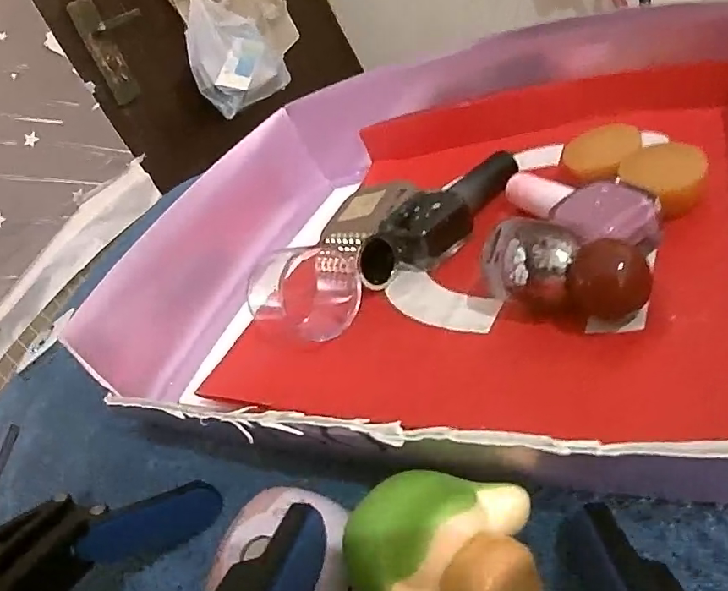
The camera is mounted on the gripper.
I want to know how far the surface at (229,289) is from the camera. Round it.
12 inches.

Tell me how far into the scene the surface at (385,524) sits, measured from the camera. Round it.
4 inches.

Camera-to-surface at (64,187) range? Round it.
30 inches.

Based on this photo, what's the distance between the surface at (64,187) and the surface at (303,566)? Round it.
34 inches.

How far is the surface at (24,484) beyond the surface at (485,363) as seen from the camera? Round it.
5 inches.

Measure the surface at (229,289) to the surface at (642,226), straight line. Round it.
9 inches.

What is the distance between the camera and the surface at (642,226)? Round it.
6 inches.

